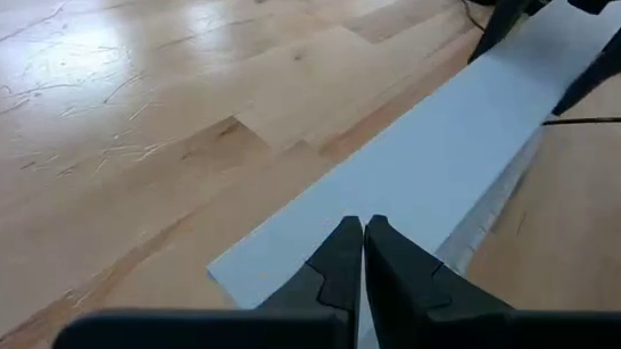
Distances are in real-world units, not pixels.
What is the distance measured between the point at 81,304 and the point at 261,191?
0.318ft

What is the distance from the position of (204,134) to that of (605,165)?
32.8 centimetres

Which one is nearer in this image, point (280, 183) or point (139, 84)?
point (280, 183)

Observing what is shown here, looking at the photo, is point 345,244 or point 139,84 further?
point 139,84

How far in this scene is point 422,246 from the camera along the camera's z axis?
124 millimetres

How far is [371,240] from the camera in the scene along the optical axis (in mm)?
89

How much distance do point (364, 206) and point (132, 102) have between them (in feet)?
0.574

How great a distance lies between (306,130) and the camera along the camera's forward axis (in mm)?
252

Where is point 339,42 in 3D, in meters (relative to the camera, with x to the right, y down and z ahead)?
(0.028, -0.124, 0.345)

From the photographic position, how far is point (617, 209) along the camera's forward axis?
266mm

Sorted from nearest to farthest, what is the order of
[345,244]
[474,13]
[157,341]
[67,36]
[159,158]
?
[157,341] → [345,244] → [159,158] → [67,36] → [474,13]

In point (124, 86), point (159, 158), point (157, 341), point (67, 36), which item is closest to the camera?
point (157, 341)

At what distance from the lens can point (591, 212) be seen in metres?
0.257

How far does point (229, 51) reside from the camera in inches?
11.66

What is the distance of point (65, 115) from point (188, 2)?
0.565 feet

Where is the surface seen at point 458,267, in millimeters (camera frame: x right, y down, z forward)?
(82, 51, 200)

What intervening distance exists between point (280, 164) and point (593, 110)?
1.138 feet

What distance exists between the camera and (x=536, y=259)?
21.7cm

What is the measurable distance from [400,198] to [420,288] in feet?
0.247

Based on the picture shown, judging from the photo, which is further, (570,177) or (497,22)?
(570,177)

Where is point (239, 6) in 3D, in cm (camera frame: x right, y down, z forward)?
(-6.8, -16.1, 35.2)

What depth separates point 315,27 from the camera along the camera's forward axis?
0.355 m

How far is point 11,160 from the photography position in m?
0.189
